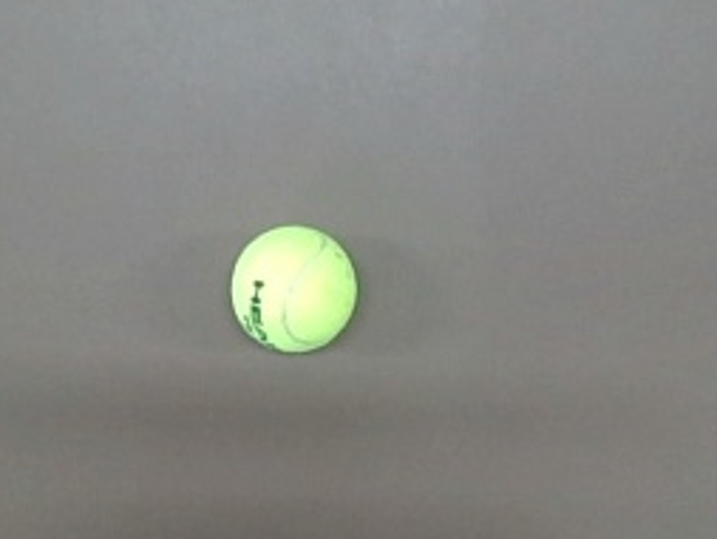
The span of the tennis ball from edge to edge is 2.5 inches.
